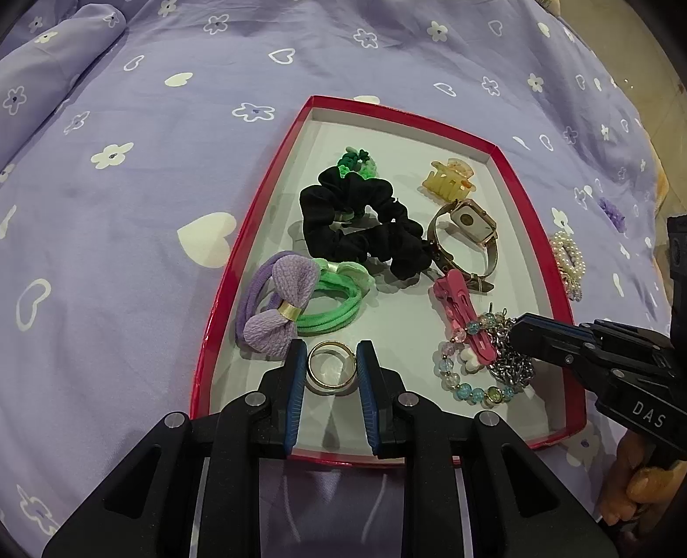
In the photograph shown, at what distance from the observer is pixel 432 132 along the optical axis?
9.73 inches

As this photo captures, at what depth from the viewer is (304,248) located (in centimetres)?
15.7

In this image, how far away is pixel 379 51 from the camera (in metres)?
0.30

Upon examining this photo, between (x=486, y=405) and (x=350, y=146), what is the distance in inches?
8.99

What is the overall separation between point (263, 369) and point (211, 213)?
101 mm

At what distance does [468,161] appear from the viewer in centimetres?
25.7

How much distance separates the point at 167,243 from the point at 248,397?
4.27 inches

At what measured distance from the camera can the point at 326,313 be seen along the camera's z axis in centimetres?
13.3

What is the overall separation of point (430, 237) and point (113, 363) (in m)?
0.19

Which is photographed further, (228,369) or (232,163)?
(232,163)

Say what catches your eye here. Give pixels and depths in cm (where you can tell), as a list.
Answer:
- beaded bracelet (470, 378)
- purple bow hair tie (280, 308)
- red-rimmed tray (221, 299): 10.9 cm
- gold ring (331, 365)
- lilac bedspread (124, 167): 15.1 cm

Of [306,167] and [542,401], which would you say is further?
[306,167]

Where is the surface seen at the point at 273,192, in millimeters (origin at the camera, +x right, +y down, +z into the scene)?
(-45, -56, 166)

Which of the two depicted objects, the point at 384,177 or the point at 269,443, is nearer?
the point at 269,443

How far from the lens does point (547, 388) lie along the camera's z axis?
0.437 feet

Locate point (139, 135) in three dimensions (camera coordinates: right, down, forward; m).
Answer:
(-0.188, -0.136, 0.171)

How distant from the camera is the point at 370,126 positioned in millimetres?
248

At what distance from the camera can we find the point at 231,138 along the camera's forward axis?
0.626ft
